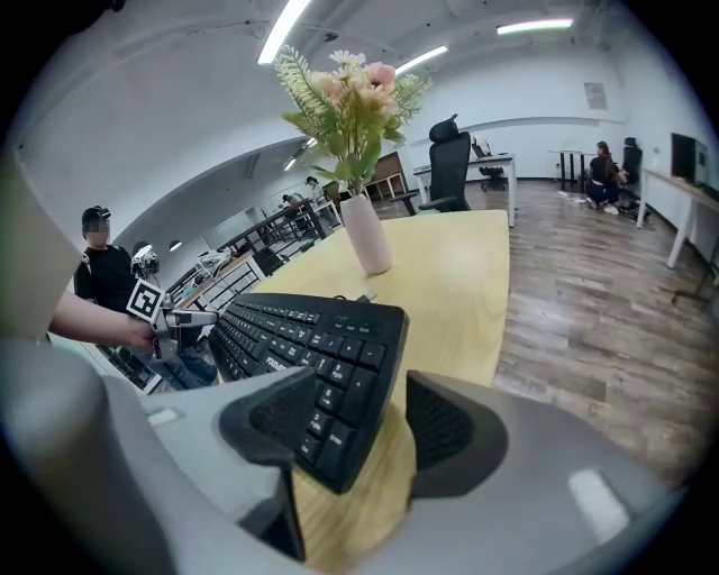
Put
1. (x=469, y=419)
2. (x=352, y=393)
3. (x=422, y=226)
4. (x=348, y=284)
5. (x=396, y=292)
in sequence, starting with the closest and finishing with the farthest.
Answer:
1. (x=469, y=419)
2. (x=352, y=393)
3. (x=396, y=292)
4. (x=348, y=284)
5. (x=422, y=226)

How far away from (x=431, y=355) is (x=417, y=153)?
585.5cm

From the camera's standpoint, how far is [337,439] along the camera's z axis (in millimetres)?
86

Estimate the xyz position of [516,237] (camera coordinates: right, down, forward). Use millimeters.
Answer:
(1604, -512, 1353)

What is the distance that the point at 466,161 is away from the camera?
2.752 ft

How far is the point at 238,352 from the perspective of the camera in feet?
0.676

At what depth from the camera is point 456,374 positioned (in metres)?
0.117

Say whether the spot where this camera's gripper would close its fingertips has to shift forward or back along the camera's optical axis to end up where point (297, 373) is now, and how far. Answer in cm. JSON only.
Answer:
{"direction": "back", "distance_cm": 2.6}

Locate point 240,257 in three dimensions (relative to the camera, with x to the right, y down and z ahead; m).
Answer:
(-1.335, -0.328, 1.657)

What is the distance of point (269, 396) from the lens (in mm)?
57

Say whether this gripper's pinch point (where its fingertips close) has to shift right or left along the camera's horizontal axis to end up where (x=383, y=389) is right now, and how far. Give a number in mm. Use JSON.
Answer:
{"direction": "right", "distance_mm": 22}

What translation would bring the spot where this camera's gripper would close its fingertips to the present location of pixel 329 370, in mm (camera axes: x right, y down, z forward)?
(-17, 12, 18)

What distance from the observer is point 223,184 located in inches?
143.74

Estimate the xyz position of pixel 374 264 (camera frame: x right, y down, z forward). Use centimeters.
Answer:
(2.3, -3.7, 27.4)

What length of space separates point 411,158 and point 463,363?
19.644 feet

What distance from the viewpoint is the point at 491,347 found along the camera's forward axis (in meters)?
0.120

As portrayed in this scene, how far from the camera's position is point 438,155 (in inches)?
42.64

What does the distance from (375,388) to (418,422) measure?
35mm

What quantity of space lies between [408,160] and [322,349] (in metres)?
6.071

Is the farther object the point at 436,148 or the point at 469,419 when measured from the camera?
the point at 436,148

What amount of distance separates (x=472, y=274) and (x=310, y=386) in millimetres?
220

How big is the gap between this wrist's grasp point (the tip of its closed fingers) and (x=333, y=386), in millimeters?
25

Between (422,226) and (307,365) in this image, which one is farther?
(422,226)

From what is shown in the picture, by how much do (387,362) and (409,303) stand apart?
10.8 cm

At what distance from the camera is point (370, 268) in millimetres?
281

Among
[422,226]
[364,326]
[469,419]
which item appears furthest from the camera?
[422,226]

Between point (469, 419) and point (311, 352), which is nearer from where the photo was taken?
point (469, 419)
